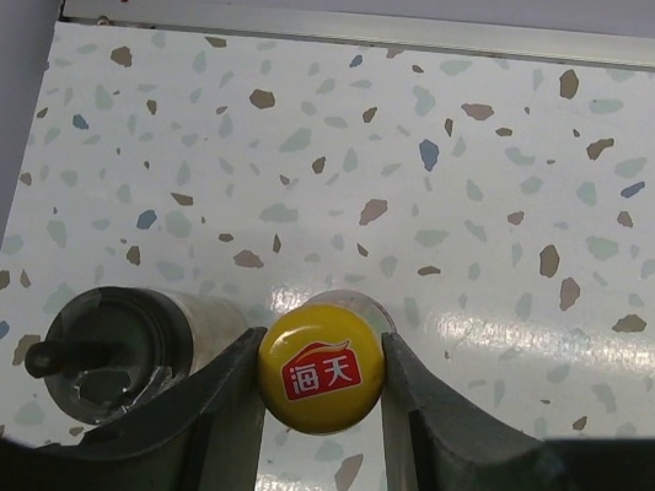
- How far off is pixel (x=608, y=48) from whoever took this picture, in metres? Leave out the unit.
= 0.316
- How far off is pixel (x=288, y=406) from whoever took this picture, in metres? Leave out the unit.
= 0.117
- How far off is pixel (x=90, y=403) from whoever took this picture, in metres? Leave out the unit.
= 0.210
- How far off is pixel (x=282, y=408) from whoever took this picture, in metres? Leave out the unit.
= 0.117
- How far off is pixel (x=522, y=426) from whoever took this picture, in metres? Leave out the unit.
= 0.280
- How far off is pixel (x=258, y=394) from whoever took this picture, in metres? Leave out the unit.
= 0.121
